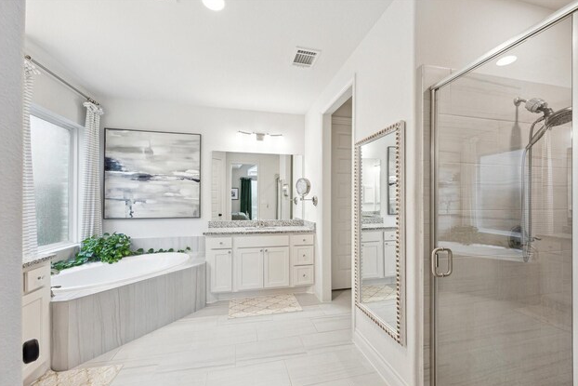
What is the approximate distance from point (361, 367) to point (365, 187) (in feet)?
4.57

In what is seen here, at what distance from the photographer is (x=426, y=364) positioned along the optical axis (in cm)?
150

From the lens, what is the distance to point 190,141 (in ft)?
11.6

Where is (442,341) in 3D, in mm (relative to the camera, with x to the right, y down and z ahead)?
(897, 867, 1480)

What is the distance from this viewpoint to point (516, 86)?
122 cm

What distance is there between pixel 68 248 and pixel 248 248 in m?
1.97

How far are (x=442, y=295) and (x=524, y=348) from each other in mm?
386

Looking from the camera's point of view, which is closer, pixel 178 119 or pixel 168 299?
pixel 168 299

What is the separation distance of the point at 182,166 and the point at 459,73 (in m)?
3.20

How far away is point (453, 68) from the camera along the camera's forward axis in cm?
159

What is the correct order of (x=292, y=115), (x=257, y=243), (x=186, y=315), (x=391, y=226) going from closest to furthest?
(x=391, y=226), (x=186, y=315), (x=257, y=243), (x=292, y=115)

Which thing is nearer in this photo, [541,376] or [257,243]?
[541,376]

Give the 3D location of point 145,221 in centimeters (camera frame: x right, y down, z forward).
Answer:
(-192, 39, 339)

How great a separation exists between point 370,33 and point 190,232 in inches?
122

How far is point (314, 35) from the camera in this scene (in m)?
2.08

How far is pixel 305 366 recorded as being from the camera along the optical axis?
6.36ft

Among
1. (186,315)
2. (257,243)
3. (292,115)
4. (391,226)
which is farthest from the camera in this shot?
(292,115)

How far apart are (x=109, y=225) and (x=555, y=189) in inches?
162

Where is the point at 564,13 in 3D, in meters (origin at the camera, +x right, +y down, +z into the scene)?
(1.03, -0.67, 0.96)

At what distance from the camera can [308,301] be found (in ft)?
10.5

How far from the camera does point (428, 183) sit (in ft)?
5.05

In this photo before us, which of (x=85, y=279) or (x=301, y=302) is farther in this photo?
(x=301, y=302)

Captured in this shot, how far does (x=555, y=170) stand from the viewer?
1.04m
